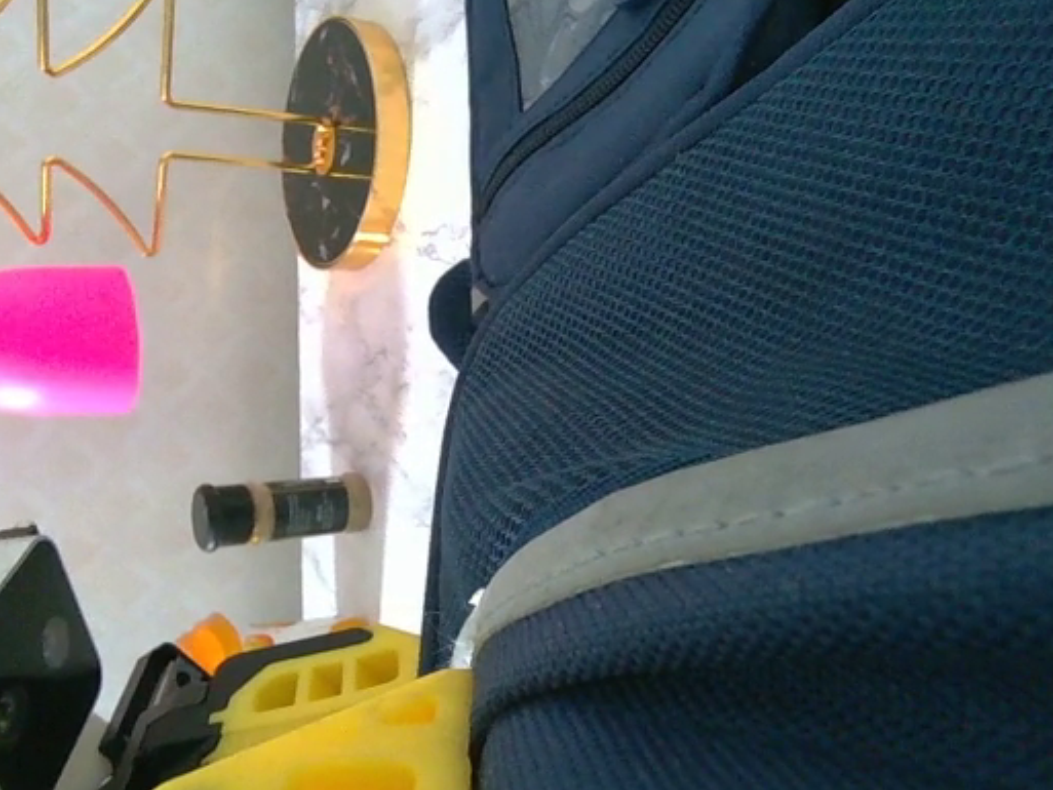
The small dark bottle lies at roughly 50.8 centimeters from the camera.
The bag @ (791, 314) lies at roughly 11.7 centimeters from the camera.
The estimated width of the small dark bottle is 3.4 centimeters.
The span of the small dark bottle along its longest direction is 11.1 centimeters.
